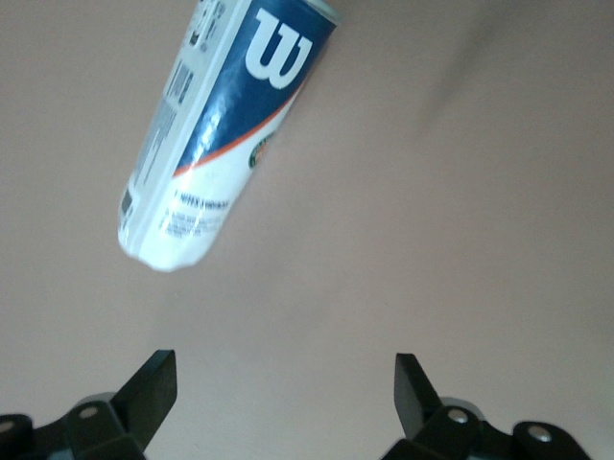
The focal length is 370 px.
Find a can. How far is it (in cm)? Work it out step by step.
Pixel: (225, 125)
Opposite edges: (163, 93), (261, 148)
Apparent size = sqrt((261 - 163)^2 + (148 - 93)^2) = 112 px
Actual size: about 6.6 cm
Distance = focal length * actual size / apparent size = 370 * 6.6 / 112 = 21.8 cm
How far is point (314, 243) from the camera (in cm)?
34.3
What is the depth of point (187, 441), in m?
0.52
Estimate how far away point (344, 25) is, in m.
0.25
